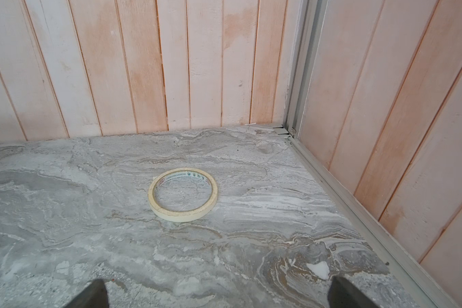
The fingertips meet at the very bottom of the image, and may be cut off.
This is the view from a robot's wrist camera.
(1) Do I correct left or right to get aligned with the tape roll?
Solution: left
(2) Moving forward 3.5 inches along where it's aimed, does the hand stay short of the tape roll? Reply YES or NO.
Solution: YES
